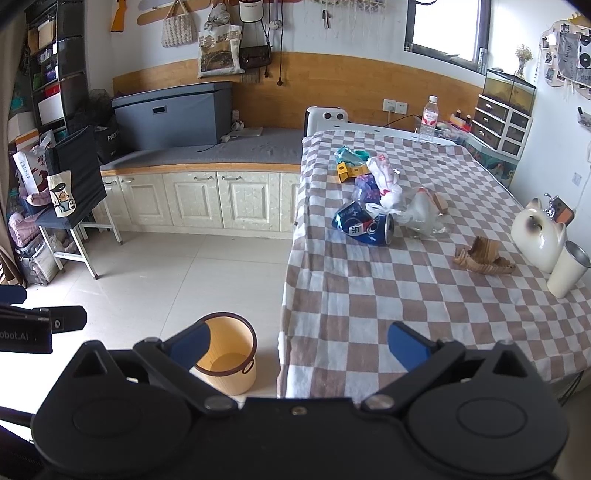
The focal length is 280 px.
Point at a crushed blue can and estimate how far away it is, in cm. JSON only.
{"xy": [354, 220], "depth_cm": 47.1}
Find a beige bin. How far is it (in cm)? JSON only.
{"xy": [226, 327], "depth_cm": 96.0}
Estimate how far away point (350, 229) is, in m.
0.453
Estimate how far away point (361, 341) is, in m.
0.322
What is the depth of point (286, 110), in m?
1.642
